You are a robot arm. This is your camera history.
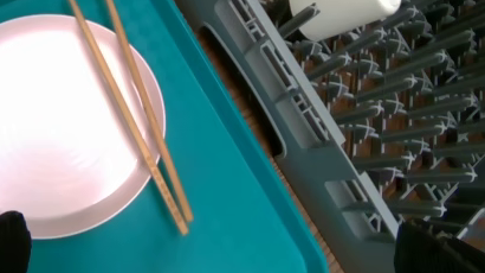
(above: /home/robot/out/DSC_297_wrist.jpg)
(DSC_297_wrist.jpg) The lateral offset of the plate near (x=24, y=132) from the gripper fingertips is 15.9 cm to the left.
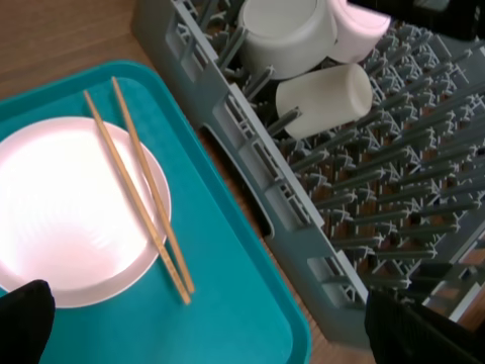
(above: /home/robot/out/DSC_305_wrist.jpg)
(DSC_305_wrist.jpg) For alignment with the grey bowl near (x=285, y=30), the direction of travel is right.
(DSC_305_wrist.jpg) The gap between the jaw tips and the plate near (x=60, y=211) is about 27.9 cm.
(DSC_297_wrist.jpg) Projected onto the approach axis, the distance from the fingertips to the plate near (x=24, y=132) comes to 20.4 cm.
